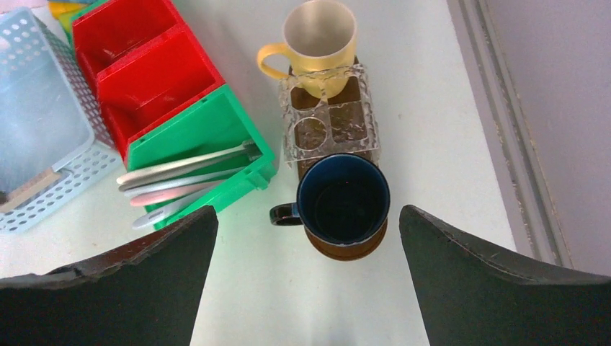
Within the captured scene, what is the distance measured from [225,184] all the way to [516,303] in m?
0.315

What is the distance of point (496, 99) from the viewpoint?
1.461ft

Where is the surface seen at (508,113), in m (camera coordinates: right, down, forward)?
(0.290, -0.088, 0.444)

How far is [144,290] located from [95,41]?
547mm

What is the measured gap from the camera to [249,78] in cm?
47.7

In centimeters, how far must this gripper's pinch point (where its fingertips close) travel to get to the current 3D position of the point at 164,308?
7.4

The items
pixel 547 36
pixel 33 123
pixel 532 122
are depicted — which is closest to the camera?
pixel 547 36

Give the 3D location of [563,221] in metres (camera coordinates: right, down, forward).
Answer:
(0.331, 0.061, 0.397)

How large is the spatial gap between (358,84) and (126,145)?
0.315 m

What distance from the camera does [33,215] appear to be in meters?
0.426

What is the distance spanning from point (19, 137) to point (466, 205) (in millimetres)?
685

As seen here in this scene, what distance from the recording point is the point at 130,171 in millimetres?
392

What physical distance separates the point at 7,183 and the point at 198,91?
32.9cm

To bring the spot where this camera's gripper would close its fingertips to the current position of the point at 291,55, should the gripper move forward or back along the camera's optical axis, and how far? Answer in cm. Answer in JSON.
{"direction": "forward", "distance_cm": 18.1}

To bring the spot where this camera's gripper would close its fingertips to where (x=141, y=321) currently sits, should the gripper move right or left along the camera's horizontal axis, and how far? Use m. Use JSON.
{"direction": "left", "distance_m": 0.045}

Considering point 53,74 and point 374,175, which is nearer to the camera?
point 374,175

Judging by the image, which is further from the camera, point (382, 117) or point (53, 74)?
point (53, 74)

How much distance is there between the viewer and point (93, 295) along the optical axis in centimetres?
6.5

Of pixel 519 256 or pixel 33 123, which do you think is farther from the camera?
pixel 33 123

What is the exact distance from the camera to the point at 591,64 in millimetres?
330

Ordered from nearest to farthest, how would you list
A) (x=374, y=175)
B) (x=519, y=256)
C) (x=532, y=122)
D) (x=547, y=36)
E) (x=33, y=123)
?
(x=519, y=256) < (x=374, y=175) < (x=547, y=36) < (x=532, y=122) < (x=33, y=123)

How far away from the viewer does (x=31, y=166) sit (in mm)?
480

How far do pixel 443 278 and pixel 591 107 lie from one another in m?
0.373

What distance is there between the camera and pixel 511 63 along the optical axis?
46.4cm

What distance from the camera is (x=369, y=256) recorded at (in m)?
0.380

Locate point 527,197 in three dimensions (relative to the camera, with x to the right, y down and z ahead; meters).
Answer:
(0.287, 0.031, 0.402)

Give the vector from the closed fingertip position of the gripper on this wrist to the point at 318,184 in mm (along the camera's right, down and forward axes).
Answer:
(11, -7, 164)
